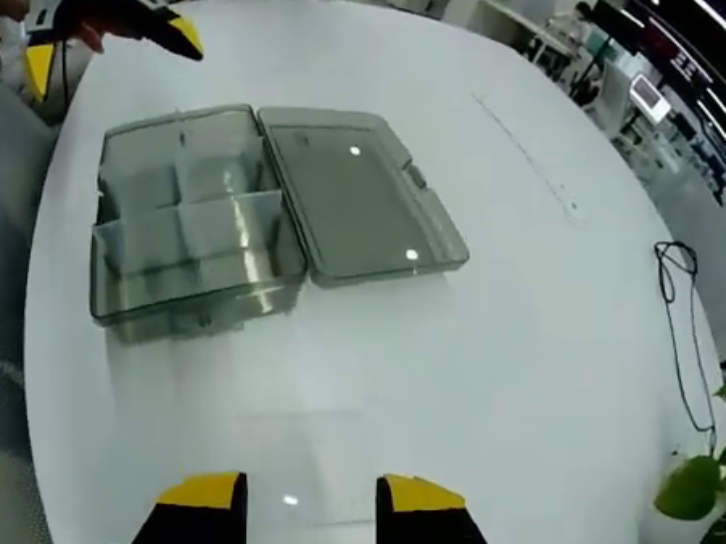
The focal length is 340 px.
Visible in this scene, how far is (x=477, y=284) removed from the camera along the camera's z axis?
0.27 m

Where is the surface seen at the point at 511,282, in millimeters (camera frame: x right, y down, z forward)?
(131, 5, 282)

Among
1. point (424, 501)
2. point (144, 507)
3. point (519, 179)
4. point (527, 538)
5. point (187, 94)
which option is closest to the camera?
point (424, 501)

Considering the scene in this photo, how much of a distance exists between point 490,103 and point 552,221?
252 mm

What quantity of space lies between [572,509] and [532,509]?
55mm

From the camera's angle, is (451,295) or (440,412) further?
(451,295)

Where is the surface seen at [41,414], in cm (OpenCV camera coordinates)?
(-19.1, 7.8, 12.1)

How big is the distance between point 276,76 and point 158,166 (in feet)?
0.66

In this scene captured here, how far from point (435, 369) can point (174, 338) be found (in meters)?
0.17

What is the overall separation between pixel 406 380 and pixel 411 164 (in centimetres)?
16.8

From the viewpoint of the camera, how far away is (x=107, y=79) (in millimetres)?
296

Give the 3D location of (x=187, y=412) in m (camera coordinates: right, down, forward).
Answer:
(-0.095, 0.076, 0.157)

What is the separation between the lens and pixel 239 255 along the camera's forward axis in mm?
215

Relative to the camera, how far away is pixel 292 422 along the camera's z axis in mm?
173

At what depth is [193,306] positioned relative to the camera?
0.489 ft

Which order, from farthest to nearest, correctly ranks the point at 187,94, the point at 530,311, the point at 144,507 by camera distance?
the point at 187,94
the point at 530,311
the point at 144,507

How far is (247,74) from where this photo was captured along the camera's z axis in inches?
13.53

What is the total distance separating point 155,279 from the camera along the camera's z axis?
18.9cm

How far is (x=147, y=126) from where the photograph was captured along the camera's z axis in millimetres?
201

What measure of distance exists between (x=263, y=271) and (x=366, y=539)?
0.18 m

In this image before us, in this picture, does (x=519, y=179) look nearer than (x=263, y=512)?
No

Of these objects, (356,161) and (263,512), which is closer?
(263,512)

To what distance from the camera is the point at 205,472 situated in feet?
0.47
